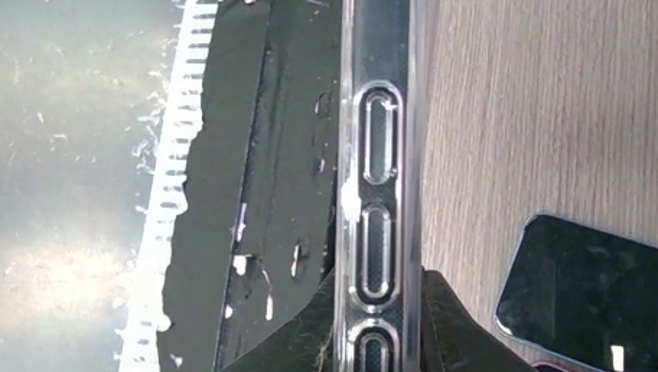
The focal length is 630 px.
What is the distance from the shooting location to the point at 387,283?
0.08 meters

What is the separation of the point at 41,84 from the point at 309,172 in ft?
0.73

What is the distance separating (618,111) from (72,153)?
14.12 inches

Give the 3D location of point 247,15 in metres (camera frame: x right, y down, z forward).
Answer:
(-0.053, -0.113, 0.428)

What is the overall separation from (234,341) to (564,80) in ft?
0.82

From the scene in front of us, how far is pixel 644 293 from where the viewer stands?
11.87 inches

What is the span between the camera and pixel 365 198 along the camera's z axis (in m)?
0.08

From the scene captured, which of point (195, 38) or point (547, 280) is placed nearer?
point (547, 280)

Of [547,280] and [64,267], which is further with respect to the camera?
[64,267]

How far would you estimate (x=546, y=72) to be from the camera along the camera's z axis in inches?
13.87

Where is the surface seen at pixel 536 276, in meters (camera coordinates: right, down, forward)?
(0.111, 0.048, 0.324)

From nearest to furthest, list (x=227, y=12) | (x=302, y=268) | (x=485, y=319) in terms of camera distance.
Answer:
(x=485, y=319), (x=302, y=268), (x=227, y=12)

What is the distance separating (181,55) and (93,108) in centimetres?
7.4

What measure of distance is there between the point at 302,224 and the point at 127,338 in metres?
0.14

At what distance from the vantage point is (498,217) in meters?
0.34

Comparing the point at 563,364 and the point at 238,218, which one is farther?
the point at 238,218

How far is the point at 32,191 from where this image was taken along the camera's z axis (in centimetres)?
46.0

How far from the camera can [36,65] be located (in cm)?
48.4

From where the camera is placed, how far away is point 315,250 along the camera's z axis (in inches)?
14.91

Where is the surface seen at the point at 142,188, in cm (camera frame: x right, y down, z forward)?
(-12.2, 0.2, 42.9)

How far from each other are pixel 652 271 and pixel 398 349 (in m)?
0.28

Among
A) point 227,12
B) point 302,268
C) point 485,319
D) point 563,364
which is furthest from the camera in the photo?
point 227,12

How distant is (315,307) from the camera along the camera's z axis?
113 mm
